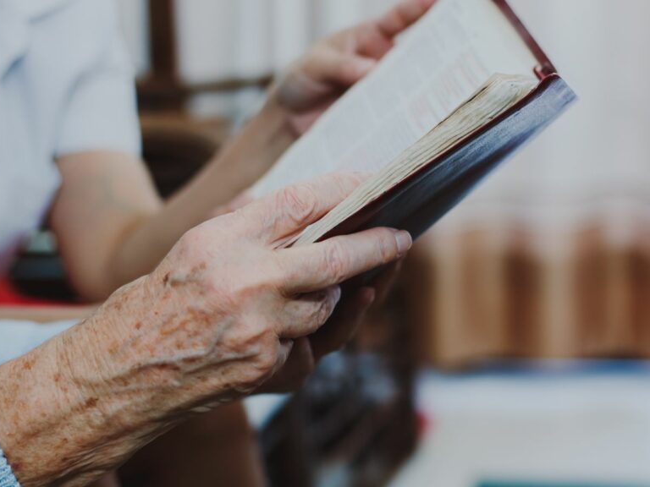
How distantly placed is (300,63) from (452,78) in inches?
8.1

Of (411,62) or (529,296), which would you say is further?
(529,296)

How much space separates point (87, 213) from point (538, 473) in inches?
39.3

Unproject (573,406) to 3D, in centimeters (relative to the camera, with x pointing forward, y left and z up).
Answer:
(182, -52, -34)

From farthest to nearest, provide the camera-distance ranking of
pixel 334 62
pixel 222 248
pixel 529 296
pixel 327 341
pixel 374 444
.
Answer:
pixel 529 296
pixel 374 444
pixel 334 62
pixel 327 341
pixel 222 248

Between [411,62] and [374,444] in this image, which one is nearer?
[411,62]

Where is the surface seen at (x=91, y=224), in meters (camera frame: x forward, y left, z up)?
(0.89, 0.24, 0.02)

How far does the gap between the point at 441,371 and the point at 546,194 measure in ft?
1.55

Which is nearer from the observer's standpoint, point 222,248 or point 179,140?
point 222,248

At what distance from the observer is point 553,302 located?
1.83 metres

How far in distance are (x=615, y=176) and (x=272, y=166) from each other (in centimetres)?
118

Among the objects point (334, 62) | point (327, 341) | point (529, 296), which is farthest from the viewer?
point (529, 296)

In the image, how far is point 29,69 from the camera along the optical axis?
852 millimetres

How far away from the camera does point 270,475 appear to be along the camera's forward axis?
1.15m

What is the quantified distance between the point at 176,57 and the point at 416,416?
0.97 metres

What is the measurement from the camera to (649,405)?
1.81 m

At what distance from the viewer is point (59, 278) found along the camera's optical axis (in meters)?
1.27

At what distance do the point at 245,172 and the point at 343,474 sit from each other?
758mm

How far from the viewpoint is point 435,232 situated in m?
1.85

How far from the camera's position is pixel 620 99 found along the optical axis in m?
1.76

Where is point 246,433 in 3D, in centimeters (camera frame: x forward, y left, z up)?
(72, 7, -16)

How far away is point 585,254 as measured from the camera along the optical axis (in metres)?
1.82

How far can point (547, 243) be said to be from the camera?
5.95ft
